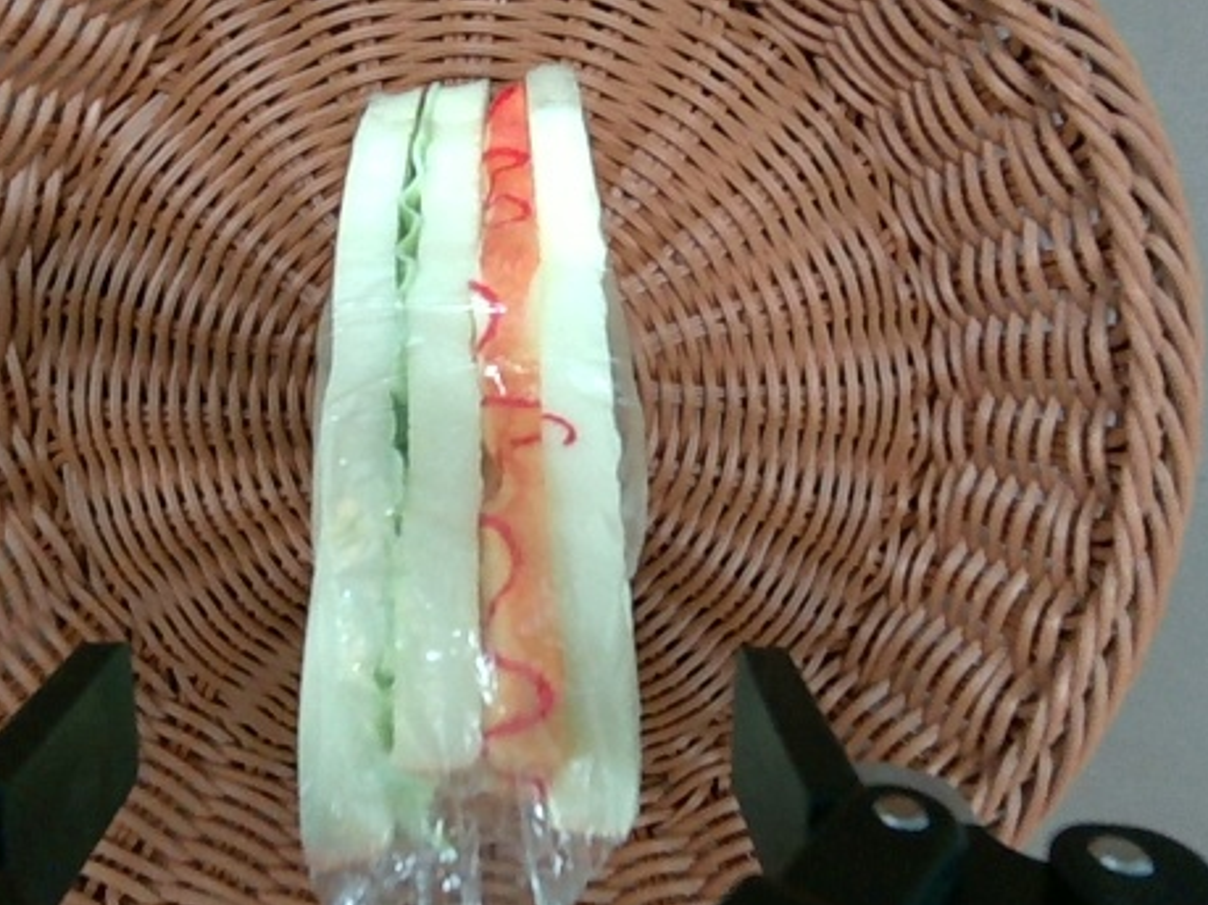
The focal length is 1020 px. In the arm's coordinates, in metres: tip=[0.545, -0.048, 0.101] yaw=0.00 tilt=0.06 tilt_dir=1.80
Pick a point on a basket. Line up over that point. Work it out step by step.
Basket: pixel (930, 85)
Where the gripper would land: (442, 664)
Error right in the picture ≈ 0.099 m
Error up in the picture ≈ 0.098 m
Picture right, in the arm's axes = (cos(yaw), sin(yaw)) = (cos(0.00), sin(0.00)) = (1.000, 0.000)
Picture up, in the arm's axes = (-sin(yaw), cos(yaw)) = (0.000, 1.000)
Move = error right × picture right + error up × picture up = 0.099 × (1.000, 0.000) + 0.098 × (0.000, 1.000) = (0.099, 0.098) m
New position = tip + move = (0.545, -0.048) + (0.099, 0.098) = (0.644, 0.050) m
Distance to move = √(0.099² + 0.098²) = 0.139 m
Lined up before moving (within 0.02 m)? 0.139 ≥ 0.02, so no
